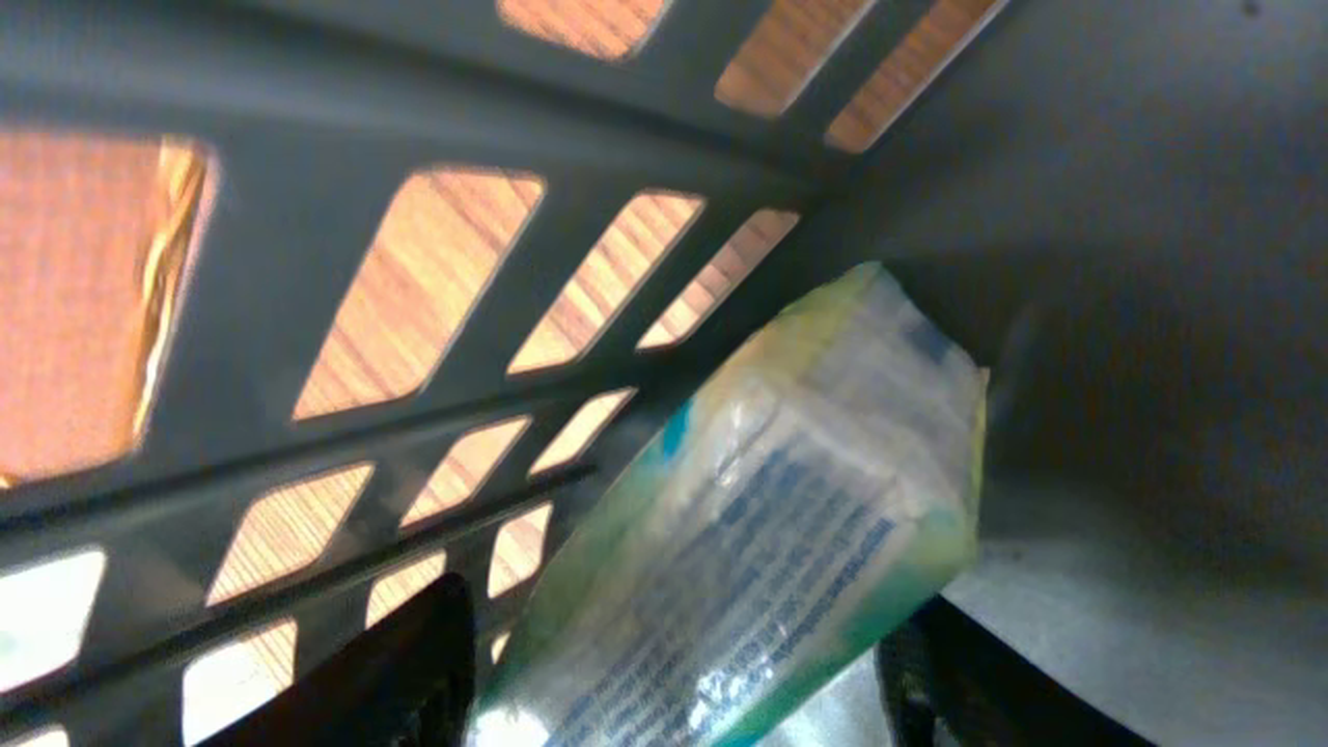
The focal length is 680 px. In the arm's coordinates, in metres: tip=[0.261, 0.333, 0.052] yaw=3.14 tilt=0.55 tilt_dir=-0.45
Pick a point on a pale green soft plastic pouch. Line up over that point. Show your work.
Pale green soft plastic pouch: pixel (777, 532)
Where the gripper would land: (662, 613)
Error right in the picture ≈ 0.023 m
Error up in the picture ≈ 0.028 m
Picture right, in the arm's axes = (cos(yaw), sin(yaw)) = (cos(3.14), sin(3.14)) = (-1.000, 0.002)
Picture up, in the arm's axes = (-sin(yaw), cos(yaw)) = (-0.002, -1.000)
Move = error right × picture right + error up × picture up = 0.023 × (-1.000, 0.002) + 0.028 × (-0.002, -1.000) = (-0.023, -0.028) m
Target = tip + move = (0.261, 0.333) + (-0.023, -0.028) = (0.238, 0.305) m
Length of the move = √((-0.023)² + (-0.028)²) = 0.036 m
Lined up before moving (within 0.02 m)? 0.036 ≥ 0.02, so no
